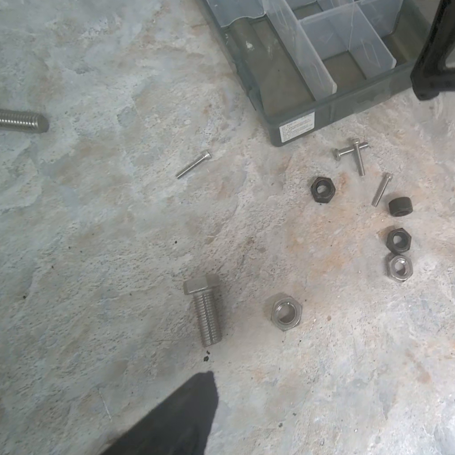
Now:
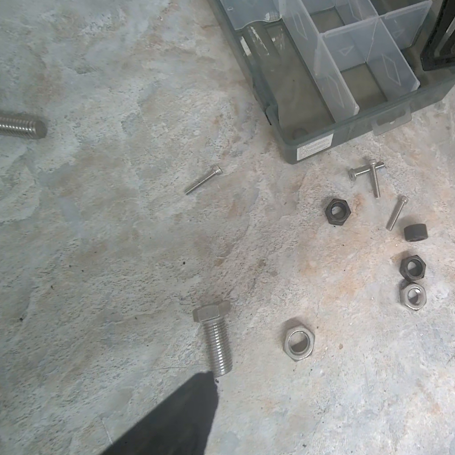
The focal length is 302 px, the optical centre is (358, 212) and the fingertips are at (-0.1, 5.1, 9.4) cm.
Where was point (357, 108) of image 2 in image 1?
[335, 86]
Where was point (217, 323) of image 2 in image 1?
[206, 294]
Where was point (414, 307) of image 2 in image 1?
[401, 279]
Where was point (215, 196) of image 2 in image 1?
[205, 180]
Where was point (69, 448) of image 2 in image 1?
[68, 417]
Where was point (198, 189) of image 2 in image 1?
[189, 174]
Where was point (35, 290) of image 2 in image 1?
[37, 270]
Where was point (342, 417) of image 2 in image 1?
[332, 386]
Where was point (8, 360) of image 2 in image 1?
[12, 334]
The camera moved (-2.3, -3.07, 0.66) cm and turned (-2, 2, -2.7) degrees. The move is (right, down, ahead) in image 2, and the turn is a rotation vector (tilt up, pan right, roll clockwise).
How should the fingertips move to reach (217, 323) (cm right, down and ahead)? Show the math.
Match in image 1: (206, 294)
Lens distortion: small
Without the rotation = (206, 294) rotated by (2, -2, 2.7) degrees = (190, 277)
Shift in y = 277 - 323 = -46 px
Pixels from centre = 277 - 212 = 65 px
Depth = (focal length * move down - pixels from centre * move ahead) / shift = (302 * (-3.07) - 65 * 0.66) / (-46) = (-927.14 - 42.9) / (-46) = -970.04 / (-46) = 21.1 cm
Right of the camera: about -9.8 cm
Down from the camera: about 7.2 cm
From the fingertips = (right, down, depth) - fingertips = (-9.8, 7.2, 21.1) - (-0.1, 5.1, 9.4) = (-9.7, 2.1, 11.7) cm
Would closing now pinch that exact spot? no
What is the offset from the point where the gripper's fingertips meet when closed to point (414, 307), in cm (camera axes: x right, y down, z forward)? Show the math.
Match in image 1: (401, 279)
Lens distortion: small
Without the rotation = (401, 279) rotated by (2, -2, 2.7) degrees = (387, 269)
Shift in y = 269 - 307 = -38 px
Pixels from centre = 269 - 212 = 57 px
Depth = (focal length * move down - pixels from centre * move ahead) / shift = (302 * (-3.07) - 57 * 0.66) / (-38) = (-927.14 - 37.62) / (-38) = -964.76 / (-38) = 25.4 cm
Right of the camera: about 4.8 cm
Down from the camera: about 7.5 cm
From the fingertips = (right, down, depth) - fingertips = (4.8, 7.5, 25.4) - (-0.1, 5.1, 9.4) = (4.9, 2.4, 16.0) cm
Would closing now pinch that exact spot? no
